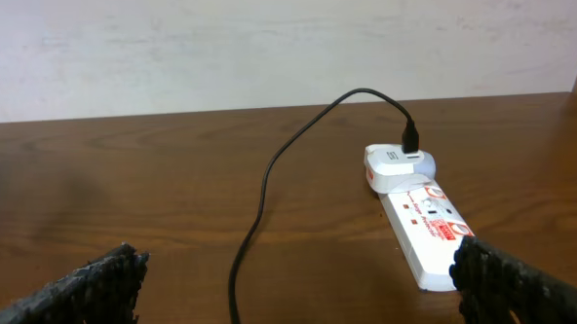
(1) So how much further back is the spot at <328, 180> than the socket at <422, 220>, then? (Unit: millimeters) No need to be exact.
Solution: 110 mm.
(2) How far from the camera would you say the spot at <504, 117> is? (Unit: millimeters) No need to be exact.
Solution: 526 mm.
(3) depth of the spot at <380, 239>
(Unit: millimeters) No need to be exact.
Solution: 314 mm.
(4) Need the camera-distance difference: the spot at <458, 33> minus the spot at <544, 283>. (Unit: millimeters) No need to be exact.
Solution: 486 mm.
